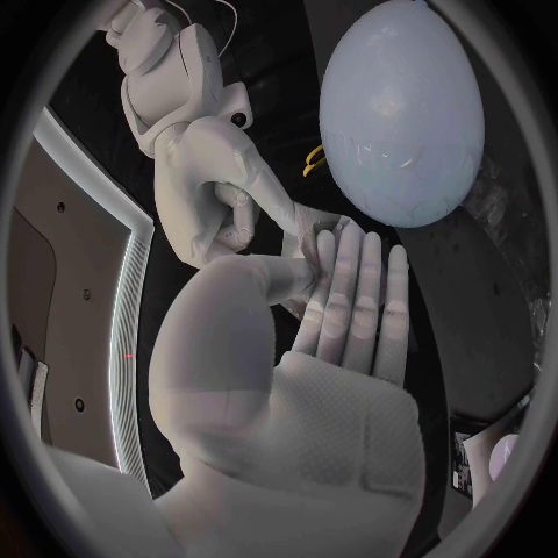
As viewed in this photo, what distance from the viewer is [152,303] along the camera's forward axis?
1031 mm

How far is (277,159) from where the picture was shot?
886 millimetres

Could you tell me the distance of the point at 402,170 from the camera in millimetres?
82

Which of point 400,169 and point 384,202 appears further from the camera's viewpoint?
point 384,202

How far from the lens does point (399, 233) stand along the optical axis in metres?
0.28

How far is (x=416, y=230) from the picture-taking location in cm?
22.4

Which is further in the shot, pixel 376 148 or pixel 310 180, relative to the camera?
pixel 310 180

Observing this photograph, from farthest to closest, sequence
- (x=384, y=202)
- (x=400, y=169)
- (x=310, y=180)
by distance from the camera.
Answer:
(x=310, y=180) > (x=384, y=202) > (x=400, y=169)

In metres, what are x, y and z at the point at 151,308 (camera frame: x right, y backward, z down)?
(-1.058, -1.020, 0.188)

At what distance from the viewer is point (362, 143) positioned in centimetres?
9.2

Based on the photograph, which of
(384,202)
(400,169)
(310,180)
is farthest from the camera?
(310,180)

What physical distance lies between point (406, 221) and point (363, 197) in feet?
0.16

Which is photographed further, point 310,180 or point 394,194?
point 310,180

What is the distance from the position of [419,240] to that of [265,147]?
1.07 m

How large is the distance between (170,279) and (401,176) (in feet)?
4.28

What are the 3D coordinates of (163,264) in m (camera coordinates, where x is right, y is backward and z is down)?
(-0.997, -1.110, -0.106)

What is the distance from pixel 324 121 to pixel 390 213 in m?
0.09

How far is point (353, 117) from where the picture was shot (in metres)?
0.09

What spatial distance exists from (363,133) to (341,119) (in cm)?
2.2

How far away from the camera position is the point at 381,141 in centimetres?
7.9

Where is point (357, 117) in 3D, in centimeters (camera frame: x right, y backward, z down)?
(5.5, -8.3, -9.4)

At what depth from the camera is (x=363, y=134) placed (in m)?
0.09
